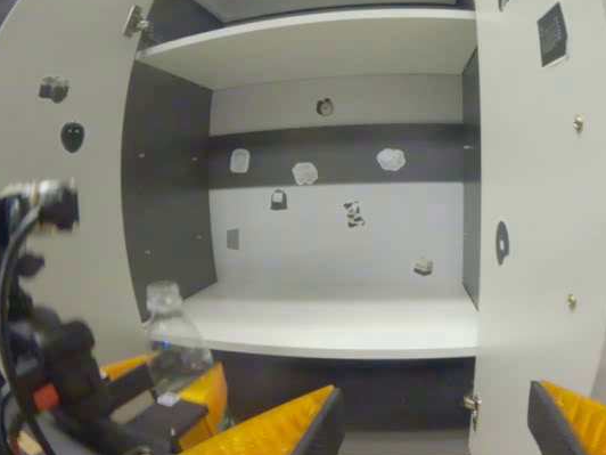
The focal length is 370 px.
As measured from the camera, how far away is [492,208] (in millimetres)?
316

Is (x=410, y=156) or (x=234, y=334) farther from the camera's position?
(x=410, y=156)

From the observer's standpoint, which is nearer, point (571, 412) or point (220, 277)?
point (571, 412)

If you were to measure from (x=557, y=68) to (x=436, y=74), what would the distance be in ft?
1.655

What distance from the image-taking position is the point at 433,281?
0.651 m

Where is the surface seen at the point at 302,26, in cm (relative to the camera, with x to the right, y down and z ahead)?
(-2.5, -29.8, 42.1)

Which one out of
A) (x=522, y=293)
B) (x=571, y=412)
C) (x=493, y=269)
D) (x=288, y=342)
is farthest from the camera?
(x=288, y=342)

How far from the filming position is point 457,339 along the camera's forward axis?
0.396m

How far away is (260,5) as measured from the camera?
0.613 m

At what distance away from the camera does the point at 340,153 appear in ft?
2.179

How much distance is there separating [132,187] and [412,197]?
484 mm

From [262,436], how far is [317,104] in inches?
25.68

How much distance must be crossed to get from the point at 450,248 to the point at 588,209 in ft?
1.734

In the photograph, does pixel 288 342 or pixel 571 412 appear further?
pixel 288 342

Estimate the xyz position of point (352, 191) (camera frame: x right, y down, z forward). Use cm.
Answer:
(9.0, -7.6, 66.8)

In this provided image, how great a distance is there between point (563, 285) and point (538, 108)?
130 millimetres

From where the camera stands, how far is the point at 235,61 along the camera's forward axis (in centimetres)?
54.6

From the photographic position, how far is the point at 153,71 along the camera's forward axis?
1.709 ft

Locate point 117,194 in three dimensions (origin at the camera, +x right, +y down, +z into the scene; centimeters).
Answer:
(-27.0, -5.3, 46.9)

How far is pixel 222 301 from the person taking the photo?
24.37 inches

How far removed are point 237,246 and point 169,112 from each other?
329 millimetres

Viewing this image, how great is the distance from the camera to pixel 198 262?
0.708 meters

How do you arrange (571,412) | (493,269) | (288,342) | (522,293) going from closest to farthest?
(571,412), (522,293), (493,269), (288,342)
